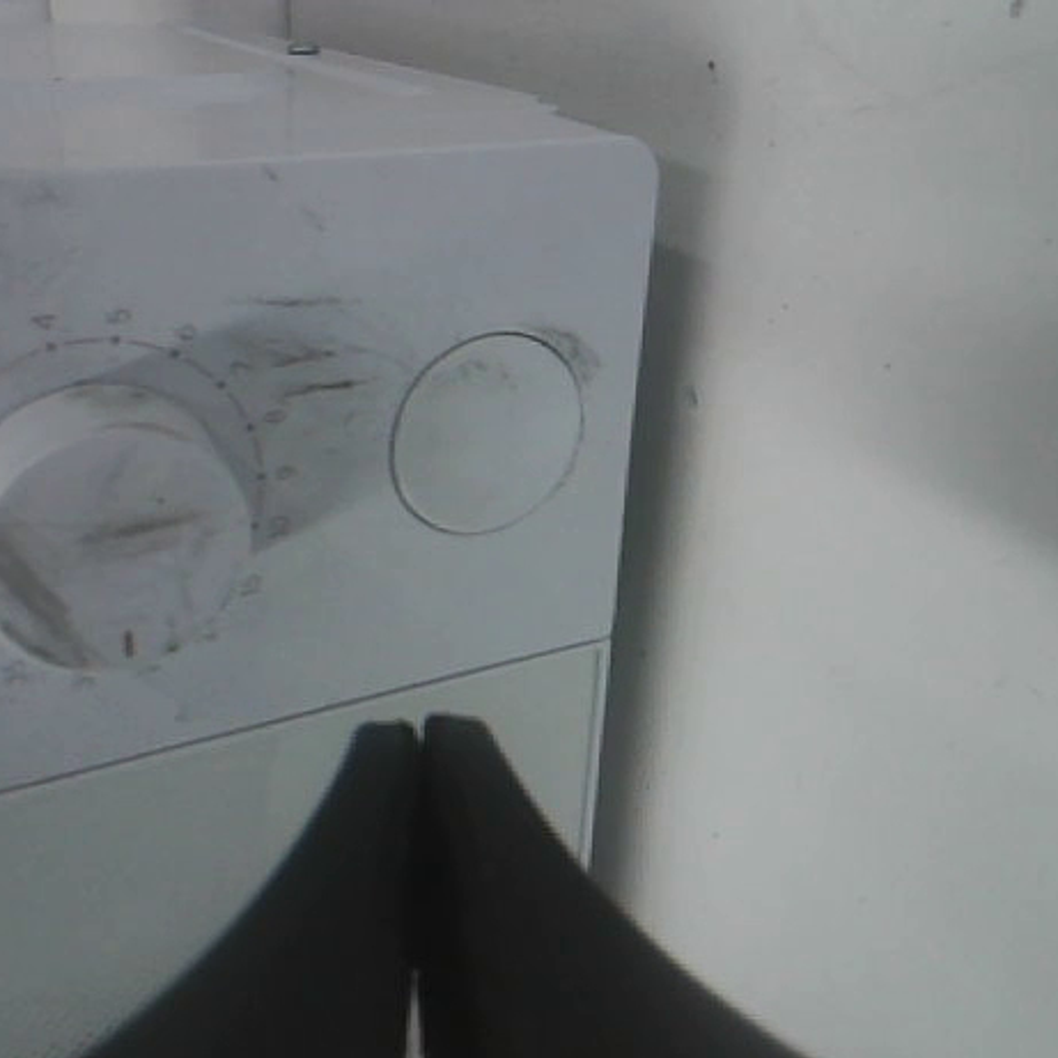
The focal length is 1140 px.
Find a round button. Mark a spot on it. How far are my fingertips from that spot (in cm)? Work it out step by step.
Where the fingertips would meet: pixel (414, 805), depth ~ 12.0 cm
Round button: pixel (487, 437), depth ~ 18.7 cm
Forward = object depth - fingertip depth = 18.7 - 12.0 = 6.7 cm
Right of the fingertips ~ 1.2 cm
Down from the fingertips ~ -4.3 cm
Distance = sqrt(forward**2 + right**2 + down**2) = sqrt(6.7**2 + 1.2**2 + (-4.3)**2) = 8.1 cm
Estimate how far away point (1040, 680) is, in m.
0.151
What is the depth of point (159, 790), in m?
0.190
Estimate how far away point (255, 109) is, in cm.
20.0
